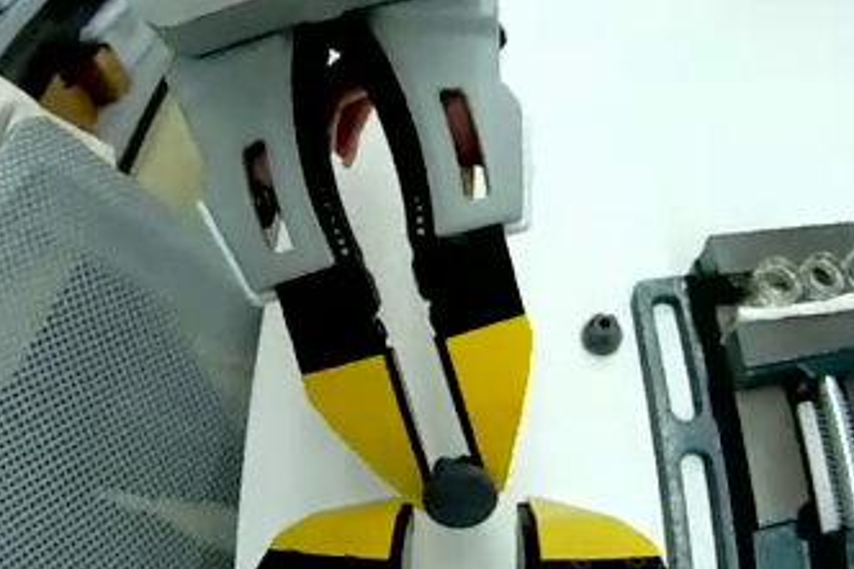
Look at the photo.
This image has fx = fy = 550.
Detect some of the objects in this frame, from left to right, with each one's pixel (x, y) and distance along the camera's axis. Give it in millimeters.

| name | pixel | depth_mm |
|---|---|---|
| metal ring | [775, 279] | 188 |
| metal ring | [821, 279] | 183 |

